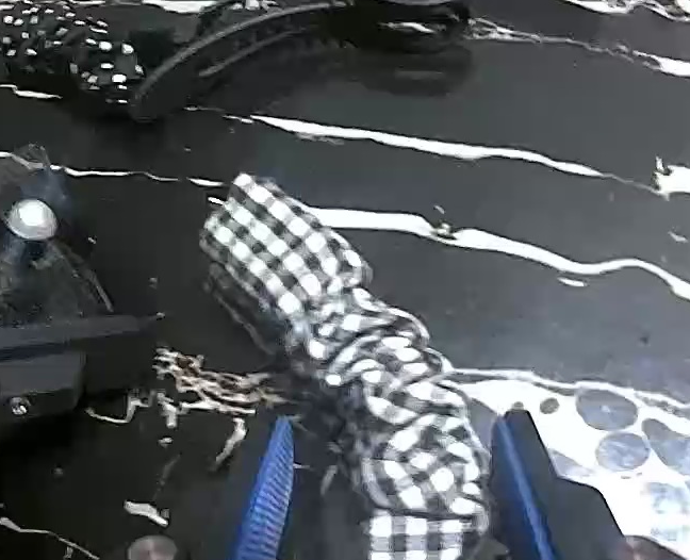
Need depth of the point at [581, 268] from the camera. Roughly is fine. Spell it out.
fifteen centimetres
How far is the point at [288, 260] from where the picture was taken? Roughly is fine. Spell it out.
thirteen centimetres
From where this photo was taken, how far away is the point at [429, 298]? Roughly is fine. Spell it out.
sixteen centimetres
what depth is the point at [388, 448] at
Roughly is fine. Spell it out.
ten centimetres
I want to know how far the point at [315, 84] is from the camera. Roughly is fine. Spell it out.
twenty centimetres
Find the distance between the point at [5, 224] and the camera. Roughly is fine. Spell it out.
fourteen centimetres
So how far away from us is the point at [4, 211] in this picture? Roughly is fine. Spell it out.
fifteen centimetres
